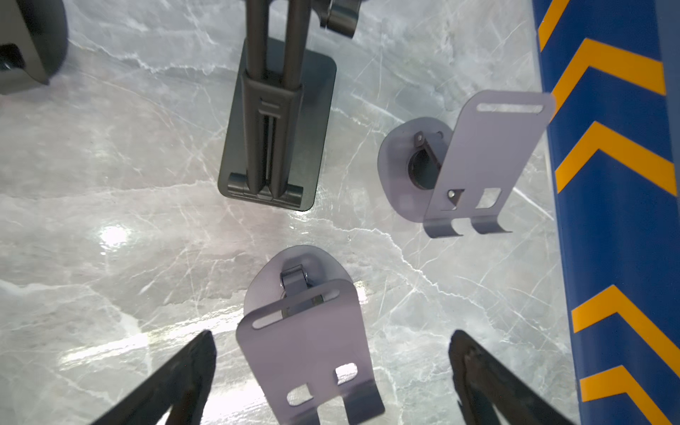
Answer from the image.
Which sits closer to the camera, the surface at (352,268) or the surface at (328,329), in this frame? the surface at (328,329)
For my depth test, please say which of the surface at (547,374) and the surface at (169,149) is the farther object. the surface at (547,374)
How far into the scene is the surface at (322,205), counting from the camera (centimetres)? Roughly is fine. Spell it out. nineteen centimetres
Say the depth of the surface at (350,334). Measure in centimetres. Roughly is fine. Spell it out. thirteen centimetres
